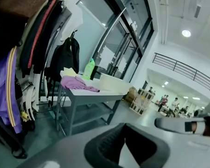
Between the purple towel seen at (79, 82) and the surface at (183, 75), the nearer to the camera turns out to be the purple towel seen at (79, 82).
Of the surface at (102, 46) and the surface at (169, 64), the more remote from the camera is the surface at (169, 64).
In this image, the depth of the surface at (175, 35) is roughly 8 feet.
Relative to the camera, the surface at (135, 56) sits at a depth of 10 feet.
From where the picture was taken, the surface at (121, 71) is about 9 feet away.
